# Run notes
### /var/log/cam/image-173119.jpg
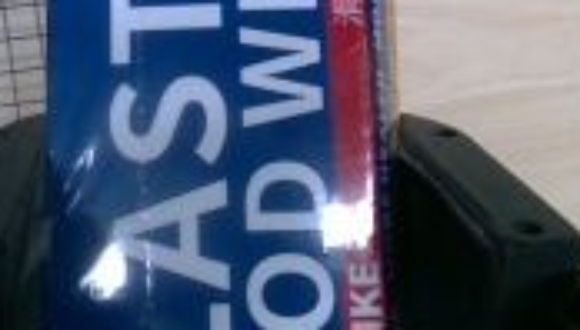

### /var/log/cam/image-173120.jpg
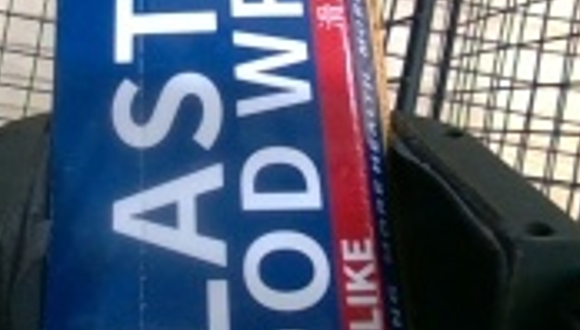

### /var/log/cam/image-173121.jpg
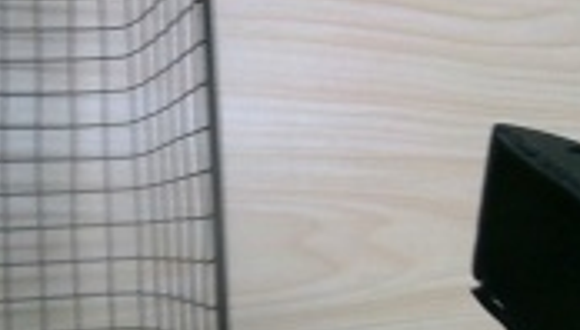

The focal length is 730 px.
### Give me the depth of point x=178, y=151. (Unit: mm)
325 millimeters

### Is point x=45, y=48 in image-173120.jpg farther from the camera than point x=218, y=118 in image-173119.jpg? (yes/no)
yes

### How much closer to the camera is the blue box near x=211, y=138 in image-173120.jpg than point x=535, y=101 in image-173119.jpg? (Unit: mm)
303 millimeters

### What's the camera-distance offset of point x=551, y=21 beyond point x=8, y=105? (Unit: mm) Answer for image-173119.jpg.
78 millimeters

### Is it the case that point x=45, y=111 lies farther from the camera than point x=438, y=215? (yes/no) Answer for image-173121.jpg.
no

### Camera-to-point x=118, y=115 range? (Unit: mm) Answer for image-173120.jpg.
83 millimeters

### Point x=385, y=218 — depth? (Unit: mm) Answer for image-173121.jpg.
372 millimeters

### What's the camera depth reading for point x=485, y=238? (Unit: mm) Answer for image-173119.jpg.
78 millimeters

